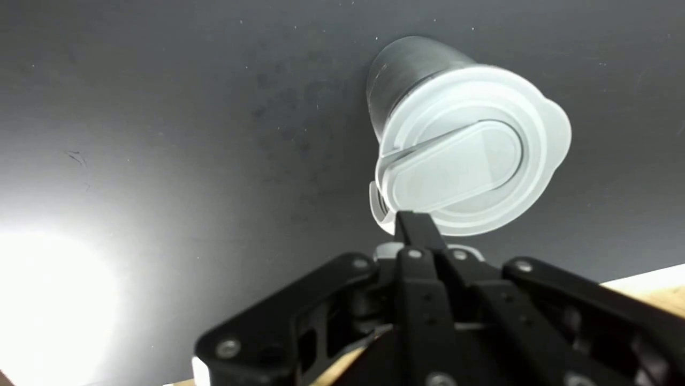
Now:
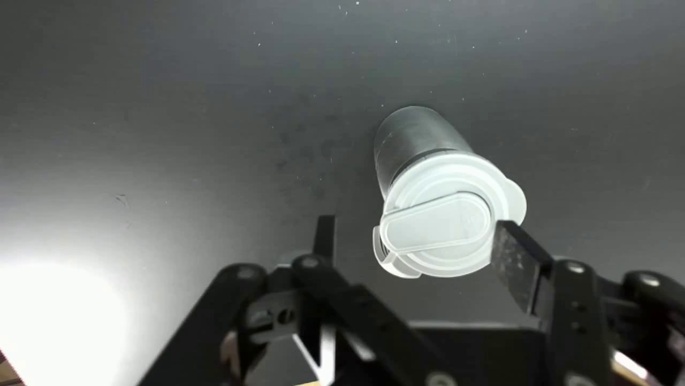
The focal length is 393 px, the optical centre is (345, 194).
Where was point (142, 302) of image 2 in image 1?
[113, 273]
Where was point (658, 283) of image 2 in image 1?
on the gripper
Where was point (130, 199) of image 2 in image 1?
[86, 158]
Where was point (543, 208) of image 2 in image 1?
hidden
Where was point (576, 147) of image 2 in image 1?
[602, 84]
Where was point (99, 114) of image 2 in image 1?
[38, 56]
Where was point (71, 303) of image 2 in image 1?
[35, 277]
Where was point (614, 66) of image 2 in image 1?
out of view
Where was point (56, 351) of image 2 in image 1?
[24, 328]
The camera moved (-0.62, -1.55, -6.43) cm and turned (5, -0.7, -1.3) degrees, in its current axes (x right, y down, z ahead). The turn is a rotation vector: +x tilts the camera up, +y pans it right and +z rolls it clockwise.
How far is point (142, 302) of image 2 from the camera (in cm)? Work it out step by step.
In image 1: (113, 273)
Lens distortion: small
With the camera's turn undone = (113, 273) rotated by (-5, 0.7, 1.3) degrees = (112, 303)
Parallax in x = 112 − 142 = -30 px
Pixels from centre = 112 − 345 = -233 px
Depth = (focal length × move right − pixels from centre × move ahead) ÷ parallax = (393 × (-0.62) − (-233) × (-6.43)) ÷ (-30) = (-243.66 − 1498.19) ÷ (-30) = -1741.85 ÷ (-30) = 58.1 cm
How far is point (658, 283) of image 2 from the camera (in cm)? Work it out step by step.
In image 1: it moves with the camera, so can't triangulate
Depth ≈ 11.3 cm
